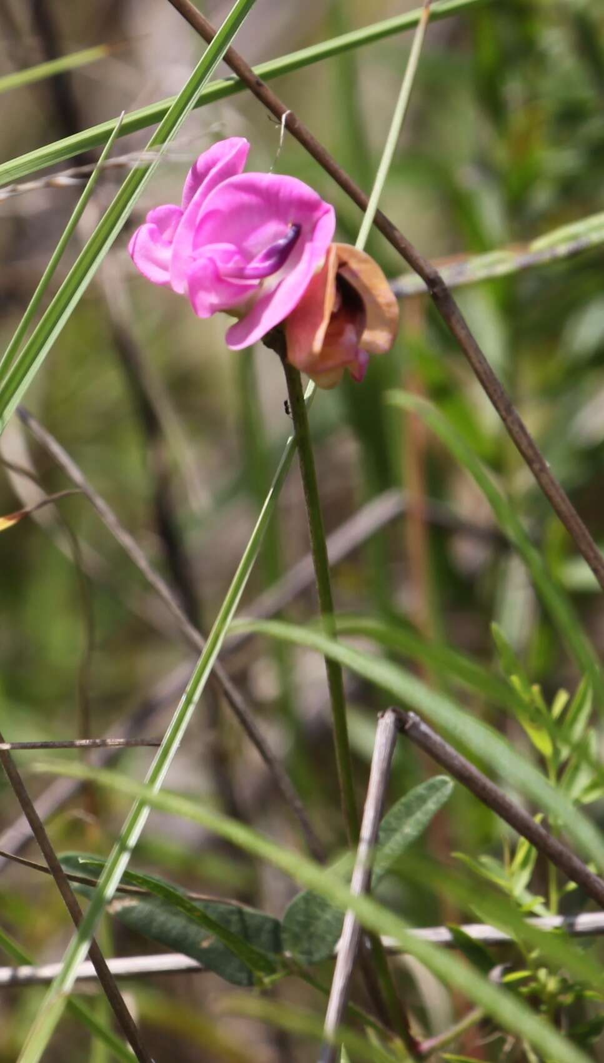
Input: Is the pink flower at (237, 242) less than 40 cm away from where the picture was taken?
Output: Yes
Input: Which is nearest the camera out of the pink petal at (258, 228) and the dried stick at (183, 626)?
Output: pink petal
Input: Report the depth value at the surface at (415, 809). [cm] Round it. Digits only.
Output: 17
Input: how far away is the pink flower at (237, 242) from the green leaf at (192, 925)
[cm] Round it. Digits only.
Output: 8
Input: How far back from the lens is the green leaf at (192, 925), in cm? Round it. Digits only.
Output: 17
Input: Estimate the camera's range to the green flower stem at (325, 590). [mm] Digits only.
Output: 163
